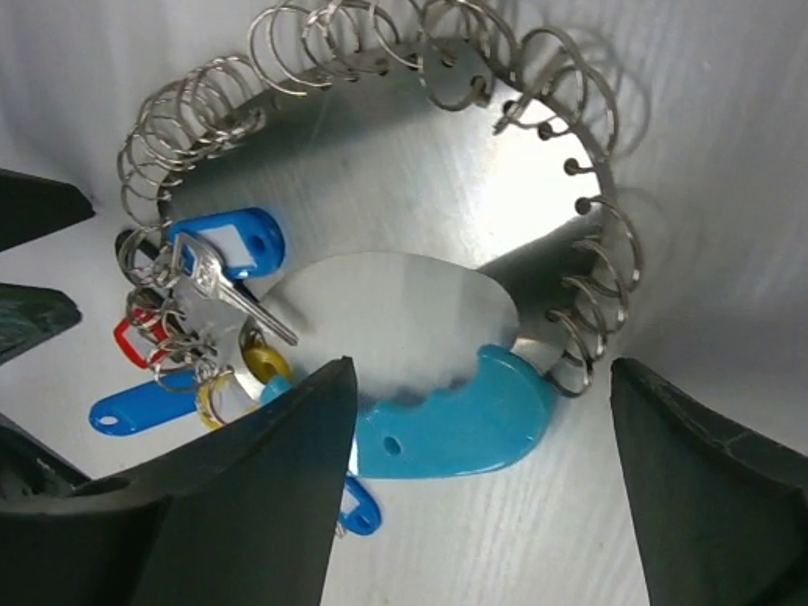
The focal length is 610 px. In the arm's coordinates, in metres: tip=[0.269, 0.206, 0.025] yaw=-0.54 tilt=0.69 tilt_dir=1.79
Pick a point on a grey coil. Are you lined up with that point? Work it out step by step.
Grey coil: pixel (400, 16)
Where the gripper would land if lowered vertically: (507, 349)
Offset right in the picture ≈ -0.031 m
Offset up in the picture ≈ 0.079 m
Picture right, in the arm's axes = (cos(yaw), sin(yaw)) = (cos(-0.54), sin(-0.54)) = (0.858, -0.514)
Picture up, in the arm's axes = (-sin(yaw), cos(yaw)) = (0.514, 0.858)
Move = offset right × picture right + offset up × picture up = -0.031 × (0.858, -0.514) + 0.079 × (0.514, 0.858) = (0.014, 0.084) m
Goal = tip + move = (0.269, 0.206) + (0.014, 0.084) = (0.283, 0.290) m
Length of the move = √(0.014² + 0.084²) = 0.085 m
Lined up (within 0.02 m)? 0.085 ≥ 0.02, so no
